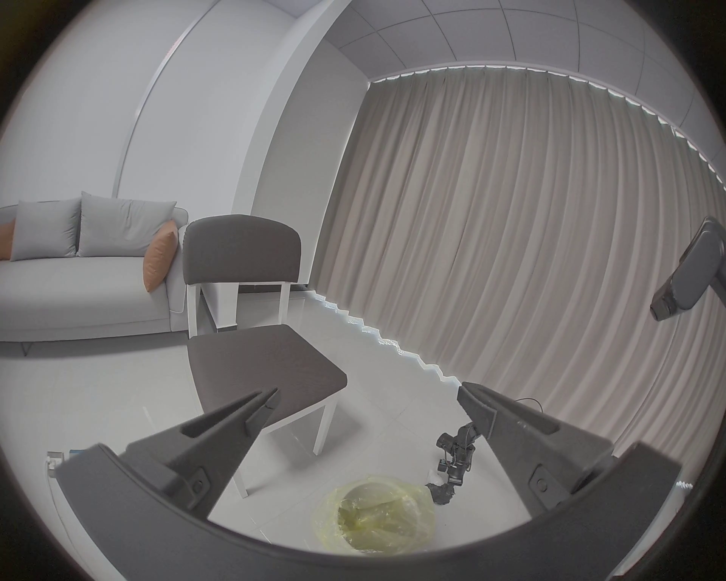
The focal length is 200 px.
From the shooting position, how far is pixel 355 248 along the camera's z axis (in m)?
1.958

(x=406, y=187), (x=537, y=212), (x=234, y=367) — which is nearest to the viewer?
(x=234, y=367)

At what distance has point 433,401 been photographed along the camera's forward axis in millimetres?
1152

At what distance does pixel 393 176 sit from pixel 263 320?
5.681 feet

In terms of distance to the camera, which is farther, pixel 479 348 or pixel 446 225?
pixel 446 225

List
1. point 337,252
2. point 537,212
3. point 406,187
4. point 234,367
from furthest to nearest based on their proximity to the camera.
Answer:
point 337,252 → point 406,187 → point 537,212 → point 234,367

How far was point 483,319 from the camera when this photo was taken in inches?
51.81

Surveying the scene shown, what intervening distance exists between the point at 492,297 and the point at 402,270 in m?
0.765

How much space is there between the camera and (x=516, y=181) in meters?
1.089

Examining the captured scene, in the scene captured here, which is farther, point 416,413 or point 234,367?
point 416,413

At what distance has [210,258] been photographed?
45.7 centimetres

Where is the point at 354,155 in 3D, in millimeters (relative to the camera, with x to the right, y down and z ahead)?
(-101, -1565, 1972)

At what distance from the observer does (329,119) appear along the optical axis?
1.710 metres

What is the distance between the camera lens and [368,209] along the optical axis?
72.76 inches

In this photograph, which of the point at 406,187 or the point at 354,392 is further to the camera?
the point at 406,187

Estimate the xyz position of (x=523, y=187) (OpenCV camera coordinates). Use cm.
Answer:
(114.8, -75.1, 106.3)

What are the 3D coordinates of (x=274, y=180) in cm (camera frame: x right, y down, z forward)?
(-85.3, -106.4, 161.9)

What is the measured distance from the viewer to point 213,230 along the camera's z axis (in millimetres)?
451

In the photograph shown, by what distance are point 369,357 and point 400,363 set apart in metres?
0.256

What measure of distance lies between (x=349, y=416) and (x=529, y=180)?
1920 millimetres

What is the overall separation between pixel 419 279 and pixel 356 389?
3.365 feet

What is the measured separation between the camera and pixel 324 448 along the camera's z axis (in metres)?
0.677

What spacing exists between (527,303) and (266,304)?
2177mm
